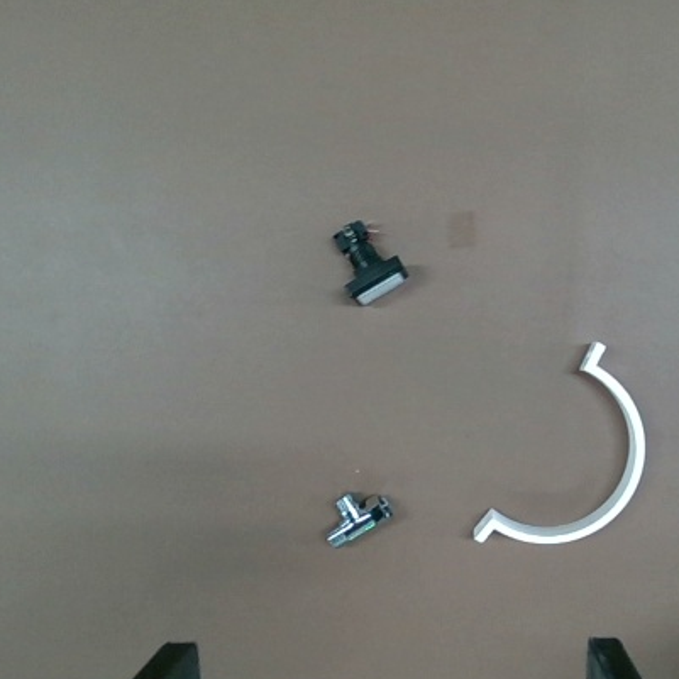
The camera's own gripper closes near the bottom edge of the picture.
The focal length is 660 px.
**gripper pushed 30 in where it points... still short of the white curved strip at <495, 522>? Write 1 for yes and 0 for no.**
0

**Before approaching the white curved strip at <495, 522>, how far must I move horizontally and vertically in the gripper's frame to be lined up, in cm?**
5.7 cm right; 6.9 cm down

